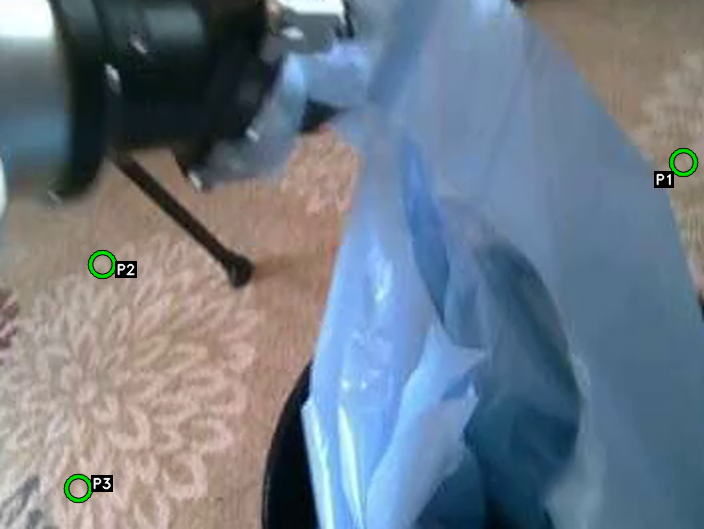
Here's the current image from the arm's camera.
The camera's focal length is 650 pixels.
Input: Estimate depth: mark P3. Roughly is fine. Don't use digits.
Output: Sixty-seven centimetres
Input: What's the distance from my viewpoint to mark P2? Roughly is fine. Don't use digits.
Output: Ninety-one centimetres
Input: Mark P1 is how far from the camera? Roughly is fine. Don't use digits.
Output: Seventy-three centimetres
